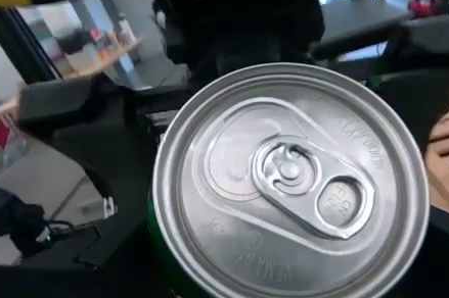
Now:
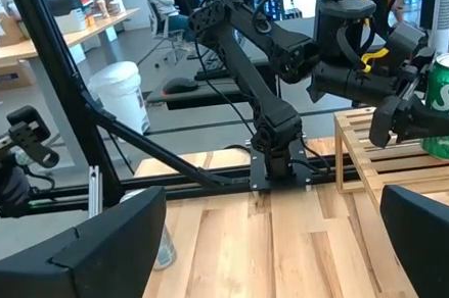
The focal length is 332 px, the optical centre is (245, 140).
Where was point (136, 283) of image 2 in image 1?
on the gripper
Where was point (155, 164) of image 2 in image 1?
hidden
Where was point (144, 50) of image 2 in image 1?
[160, 76]
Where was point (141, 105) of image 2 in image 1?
hidden
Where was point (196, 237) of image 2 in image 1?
hidden
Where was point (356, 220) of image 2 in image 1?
hidden
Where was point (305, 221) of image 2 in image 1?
hidden
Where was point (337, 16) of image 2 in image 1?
moved
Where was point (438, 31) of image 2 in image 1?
out of view
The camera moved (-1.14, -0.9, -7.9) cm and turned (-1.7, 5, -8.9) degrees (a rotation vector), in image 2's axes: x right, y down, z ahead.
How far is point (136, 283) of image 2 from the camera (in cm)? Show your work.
Same point in image 1: it moves with the camera, so can't triangulate
Depth by eye: about 8.5 cm
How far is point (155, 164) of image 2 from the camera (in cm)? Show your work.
Same point in image 1: hidden, so can't triangulate
Depth by eye: about 82.5 cm
